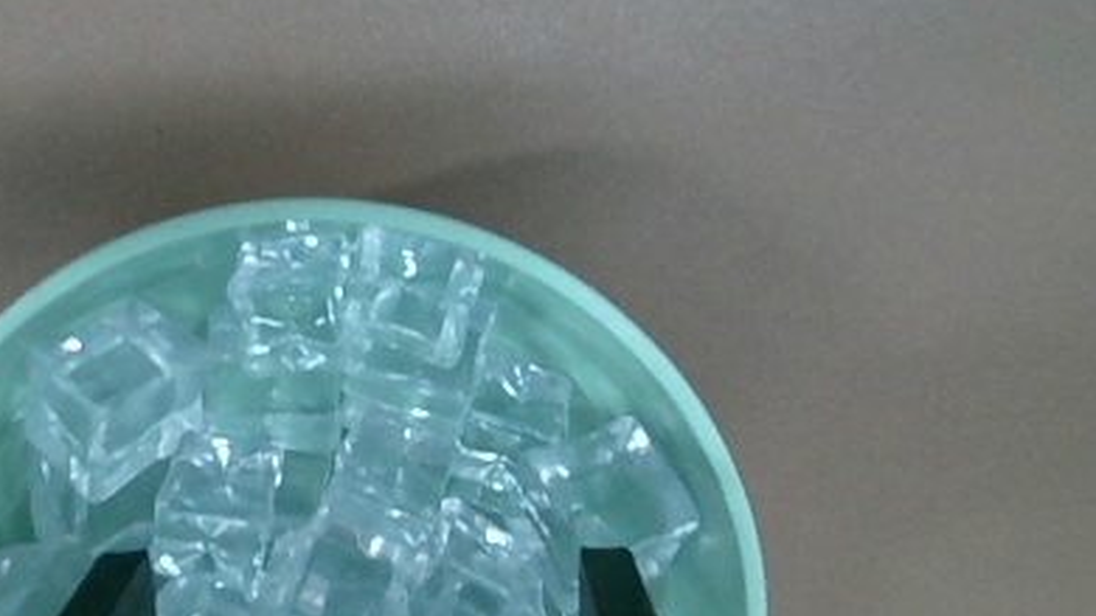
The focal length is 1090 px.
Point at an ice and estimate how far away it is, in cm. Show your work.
Position in the image: (113, 392)
Edges: (47, 457), (178, 326)
Span in pixels = √((178 - 47)² + (457 - 326)²) = 185 px
Real span ≈ 3.0 cm
Depth = focal length × real span / span in pixels = 1090 × 3.0 / 185 = 17.7 cm
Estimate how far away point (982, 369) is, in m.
0.21
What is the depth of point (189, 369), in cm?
17.5
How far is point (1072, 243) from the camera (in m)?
0.21
